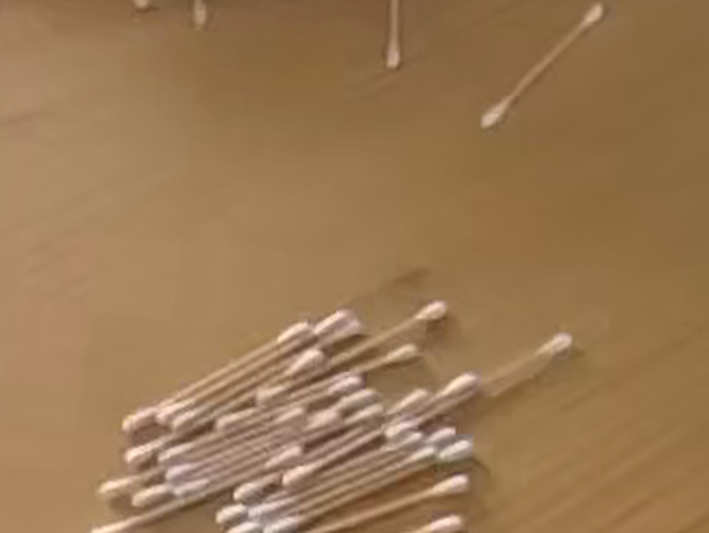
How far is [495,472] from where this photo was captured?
1.567ft

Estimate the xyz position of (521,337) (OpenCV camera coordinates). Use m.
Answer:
(0.058, 0.025, 0.503)

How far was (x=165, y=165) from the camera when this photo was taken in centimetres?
55.6

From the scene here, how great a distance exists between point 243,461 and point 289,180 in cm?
11.4

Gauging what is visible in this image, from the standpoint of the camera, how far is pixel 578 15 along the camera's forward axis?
1.856ft

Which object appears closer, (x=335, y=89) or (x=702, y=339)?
(x=702, y=339)

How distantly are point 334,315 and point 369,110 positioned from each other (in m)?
0.092

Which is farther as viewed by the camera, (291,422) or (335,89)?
(335,89)

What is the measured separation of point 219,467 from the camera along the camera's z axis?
487 mm

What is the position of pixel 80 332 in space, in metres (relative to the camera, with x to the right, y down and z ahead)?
(-0.097, 0.023, 0.522)

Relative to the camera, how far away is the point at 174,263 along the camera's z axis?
0.533m

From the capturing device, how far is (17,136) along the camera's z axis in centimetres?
57.0

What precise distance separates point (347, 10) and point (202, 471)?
0.199 m

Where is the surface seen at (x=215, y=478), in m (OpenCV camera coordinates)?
(-0.045, 0.070, 0.486)

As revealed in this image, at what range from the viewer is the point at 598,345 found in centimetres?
49.8

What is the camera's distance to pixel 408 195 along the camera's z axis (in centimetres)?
53.8

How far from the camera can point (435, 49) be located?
56.6 cm

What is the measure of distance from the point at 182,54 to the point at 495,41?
4.95 inches

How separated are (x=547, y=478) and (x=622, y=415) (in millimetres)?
34

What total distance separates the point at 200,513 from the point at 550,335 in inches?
5.22
